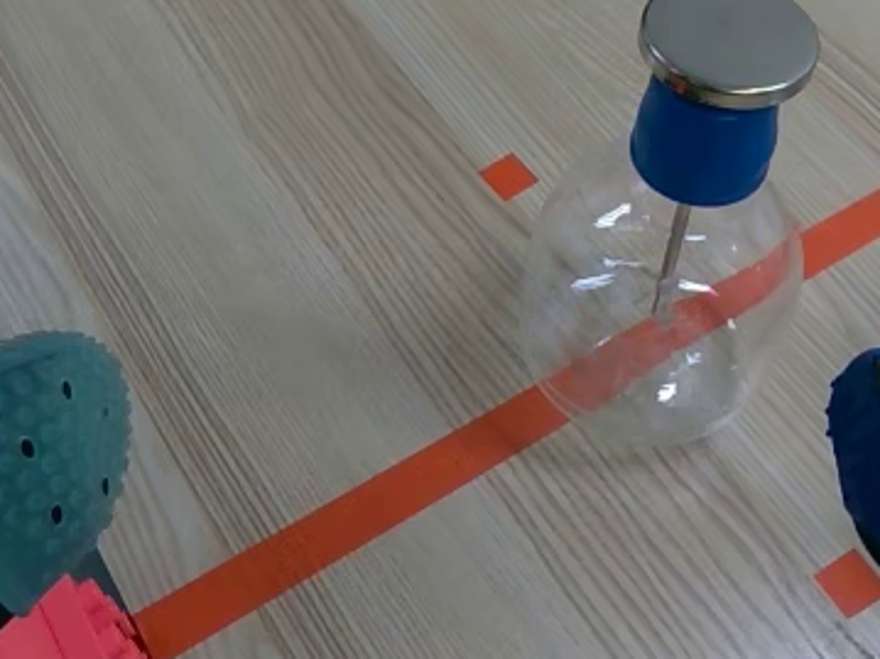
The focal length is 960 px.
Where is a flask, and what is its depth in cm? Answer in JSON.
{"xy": [663, 278], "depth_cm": 28.4}
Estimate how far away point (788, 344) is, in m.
0.381
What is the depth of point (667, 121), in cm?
25.2
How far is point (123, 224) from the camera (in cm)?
38.6
